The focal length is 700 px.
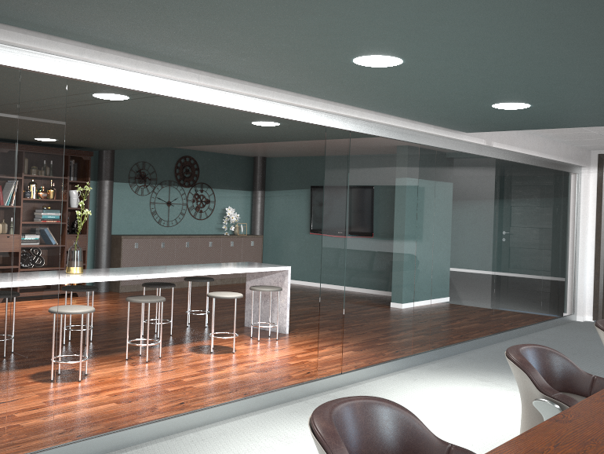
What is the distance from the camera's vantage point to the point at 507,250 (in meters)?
7.28

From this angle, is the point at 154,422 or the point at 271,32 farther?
the point at 154,422

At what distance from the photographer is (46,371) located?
3.37 meters

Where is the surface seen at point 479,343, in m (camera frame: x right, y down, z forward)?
(1.74, 1.14, 6.82)

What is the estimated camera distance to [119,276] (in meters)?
5.65

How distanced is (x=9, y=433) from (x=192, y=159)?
8.58 metres

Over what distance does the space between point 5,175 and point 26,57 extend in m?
0.55

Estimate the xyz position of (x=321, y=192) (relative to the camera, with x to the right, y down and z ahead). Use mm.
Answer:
(324, -589, 11684)

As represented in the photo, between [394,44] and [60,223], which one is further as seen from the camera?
[60,223]

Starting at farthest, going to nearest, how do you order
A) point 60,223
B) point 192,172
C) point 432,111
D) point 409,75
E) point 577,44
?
1. point 192,172
2. point 432,111
3. point 409,75
4. point 60,223
5. point 577,44

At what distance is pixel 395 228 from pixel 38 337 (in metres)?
3.10

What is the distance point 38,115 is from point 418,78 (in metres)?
1.98

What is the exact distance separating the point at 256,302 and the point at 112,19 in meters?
4.97

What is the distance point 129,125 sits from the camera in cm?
664

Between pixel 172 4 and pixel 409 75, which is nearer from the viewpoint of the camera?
pixel 172 4

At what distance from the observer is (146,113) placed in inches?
226

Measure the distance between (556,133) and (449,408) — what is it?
3.82m

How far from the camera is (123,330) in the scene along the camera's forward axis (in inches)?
280

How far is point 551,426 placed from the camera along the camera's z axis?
1.93 m

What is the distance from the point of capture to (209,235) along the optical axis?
11508 millimetres

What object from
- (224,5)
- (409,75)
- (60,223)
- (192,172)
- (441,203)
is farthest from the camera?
(192,172)

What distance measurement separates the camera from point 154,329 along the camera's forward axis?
23.7ft

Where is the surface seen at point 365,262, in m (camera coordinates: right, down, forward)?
(0.49, 0.27, 5.33)
